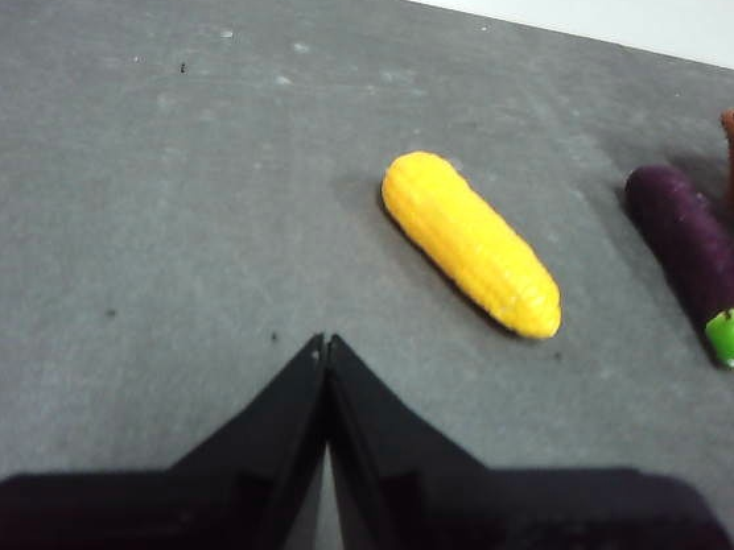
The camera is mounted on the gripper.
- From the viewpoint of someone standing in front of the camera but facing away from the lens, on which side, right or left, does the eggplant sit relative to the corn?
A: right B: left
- A: right
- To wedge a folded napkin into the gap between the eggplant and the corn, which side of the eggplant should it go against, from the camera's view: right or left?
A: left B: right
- A: left
